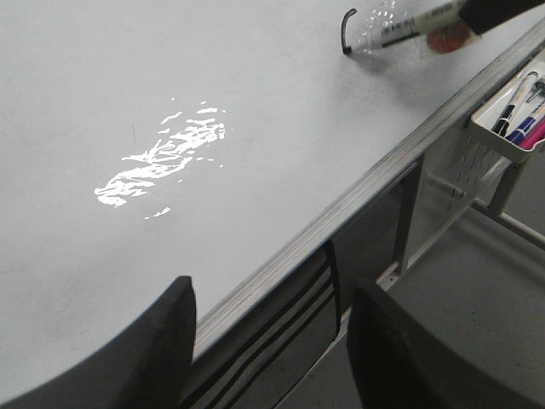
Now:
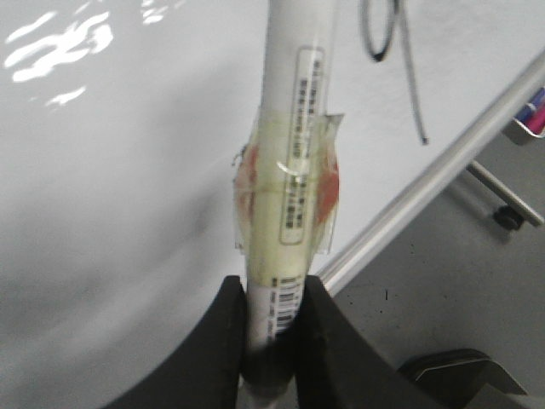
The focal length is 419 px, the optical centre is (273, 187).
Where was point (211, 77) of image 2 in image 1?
[249, 70]
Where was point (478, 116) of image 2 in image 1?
[437, 107]
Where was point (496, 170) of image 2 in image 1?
out of view
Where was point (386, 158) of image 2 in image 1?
[369, 130]
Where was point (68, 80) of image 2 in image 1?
[181, 67]
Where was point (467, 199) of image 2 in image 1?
[524, 264]
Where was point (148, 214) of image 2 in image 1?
[218, 144]
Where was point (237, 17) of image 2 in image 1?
[261, 40]
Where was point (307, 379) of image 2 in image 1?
on the gripper
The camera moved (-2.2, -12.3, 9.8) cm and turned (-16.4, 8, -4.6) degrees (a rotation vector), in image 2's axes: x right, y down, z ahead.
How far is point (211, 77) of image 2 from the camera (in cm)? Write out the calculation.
Same point in image 1: (249, 70)
Lens distortion: small
With the camera's turn undone = (249, 70) rotated by (16.4, -8, 4.6) degrees = (198, -83)
Shift in y = -83 - 77 = -160 px
Pixels from centre = -83 - 187 = -270 px
Depth = (focal length × move down - pixels from centre × move ahead) / shift = (419 × (-12.3) - (-270) × 9.8) / (-160) = (-5153.7 - (-2646)) / (-160) = -2507.7 / (-160) = 15.7 cm
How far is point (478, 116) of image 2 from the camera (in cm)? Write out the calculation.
Same point in image 1: (437, 107)
Lens distortion: small
With the camera's turn undone = (437, 107) rotated by (16.4, -8, 4.6) degrees = (396, -9)
Shift in y = -9 - 116 = -125 px
Pixels from centre = -9 - 187 = -196 px
Depth = (focal length × move down - pixels from centre × move ahead) / shift = (419 × (-12.3) - (-196) × 9.8) / (-125) = (-5153.7 - (-1920.8)) / (-125) = -3232.9 / (-125) = 25.9 cm
